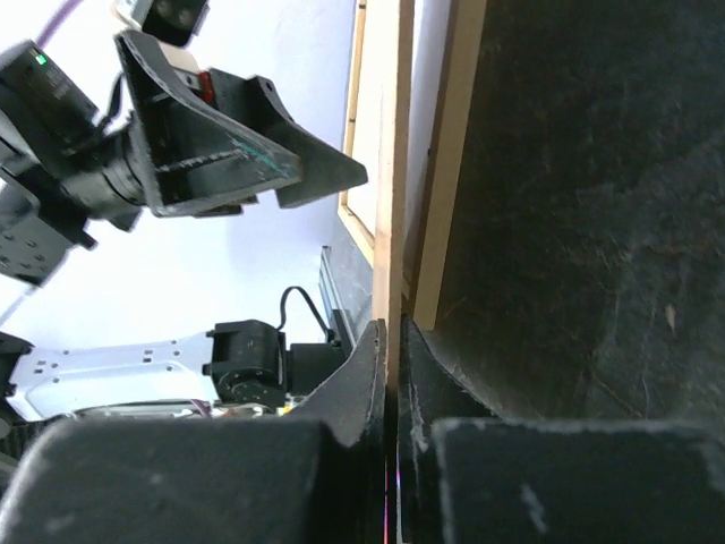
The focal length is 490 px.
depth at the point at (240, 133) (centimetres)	26.7
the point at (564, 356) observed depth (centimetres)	17.5
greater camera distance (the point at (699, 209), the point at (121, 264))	point at (121, 264)
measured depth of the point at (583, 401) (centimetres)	16.3
